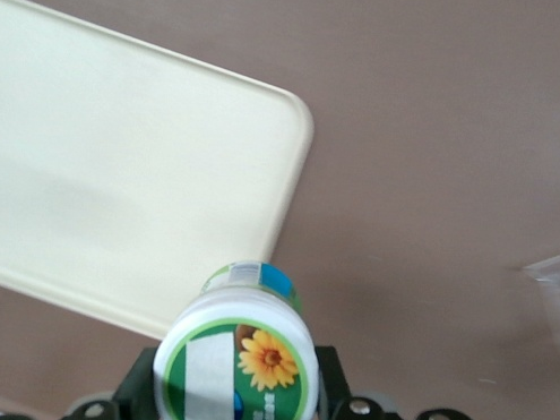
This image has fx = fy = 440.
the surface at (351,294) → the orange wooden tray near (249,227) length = No orange wooden tray in view.
green gum in view = Yes.
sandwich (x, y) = Not in the image.
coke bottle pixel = Not found.
tray position in the image = (80,155)
